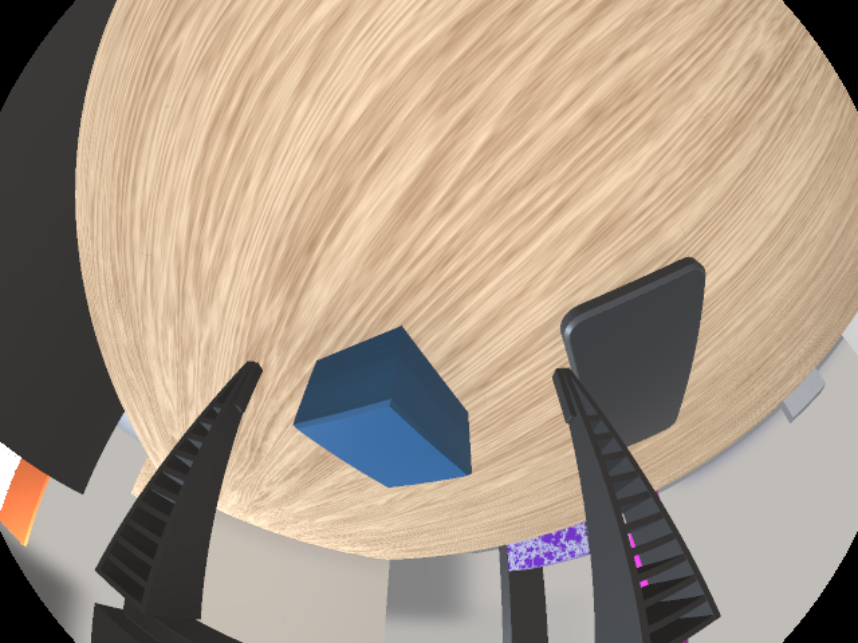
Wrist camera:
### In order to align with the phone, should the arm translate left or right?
Right.

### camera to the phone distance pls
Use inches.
Approximately 4.1 inches.

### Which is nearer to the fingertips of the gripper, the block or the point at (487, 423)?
The block.

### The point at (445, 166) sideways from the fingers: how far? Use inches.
0.5 inches right.

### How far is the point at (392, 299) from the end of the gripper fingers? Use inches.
Approximately 1.1 inches.

